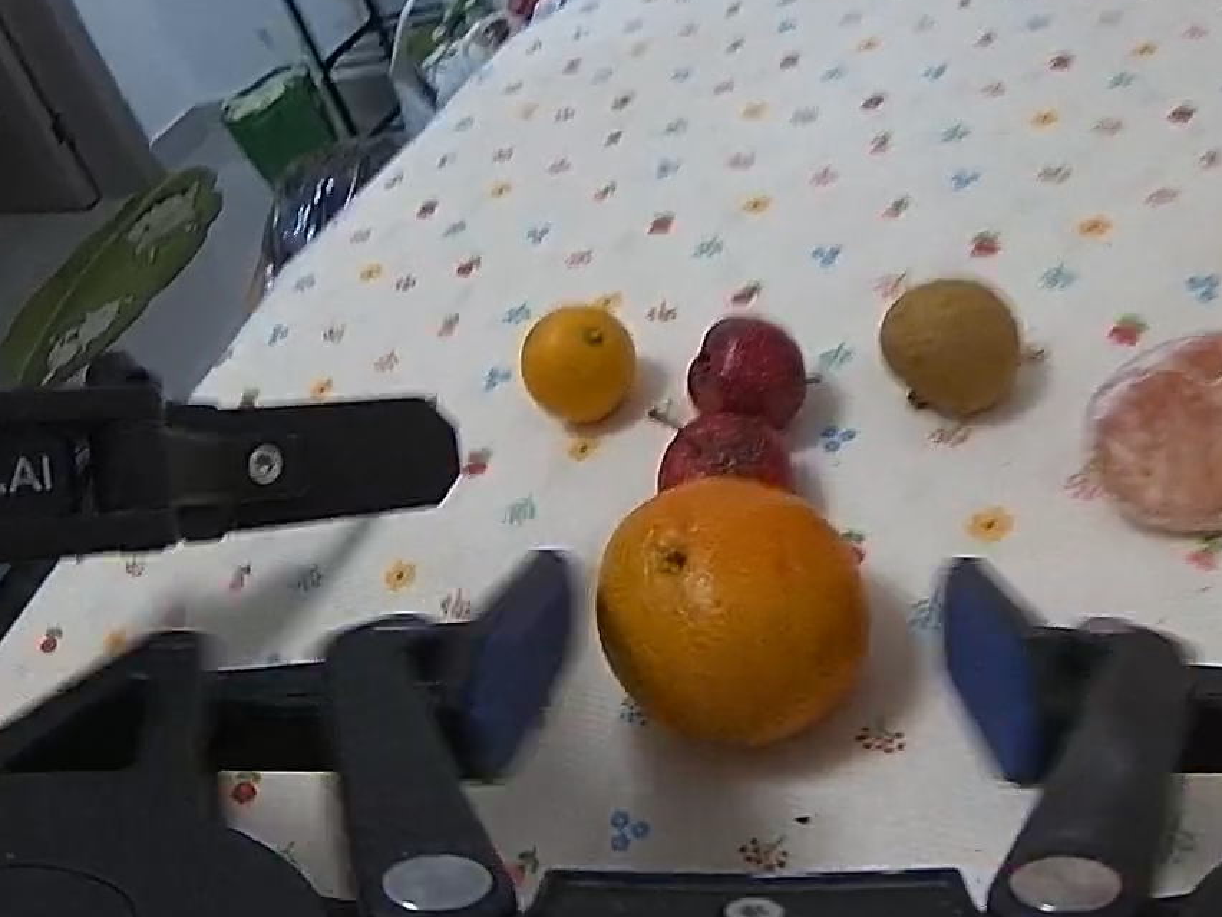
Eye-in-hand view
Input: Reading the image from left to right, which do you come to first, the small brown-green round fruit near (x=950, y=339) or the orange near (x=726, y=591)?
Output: the orange
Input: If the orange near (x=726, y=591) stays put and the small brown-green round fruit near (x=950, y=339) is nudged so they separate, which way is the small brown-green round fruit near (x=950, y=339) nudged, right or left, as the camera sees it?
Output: right
